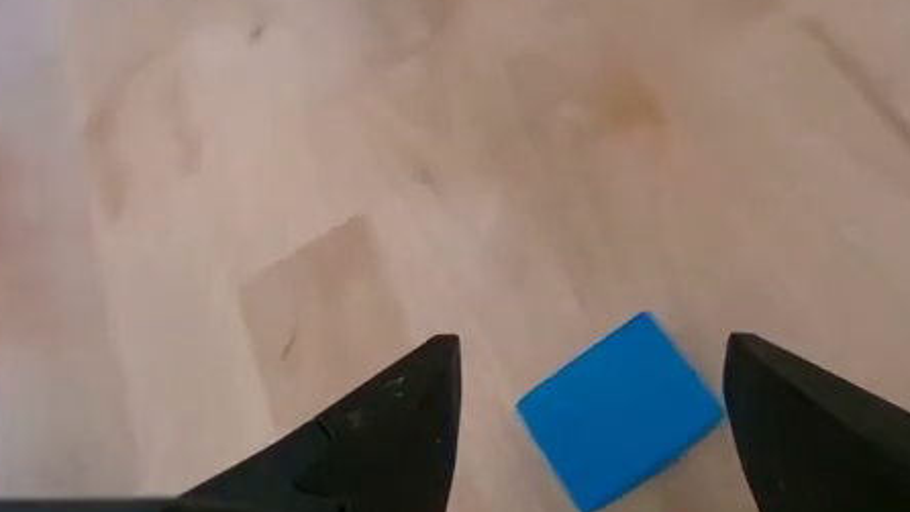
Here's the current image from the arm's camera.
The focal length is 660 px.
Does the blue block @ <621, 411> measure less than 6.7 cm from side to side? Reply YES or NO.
YES.

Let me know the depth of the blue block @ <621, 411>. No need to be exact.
14 cm.

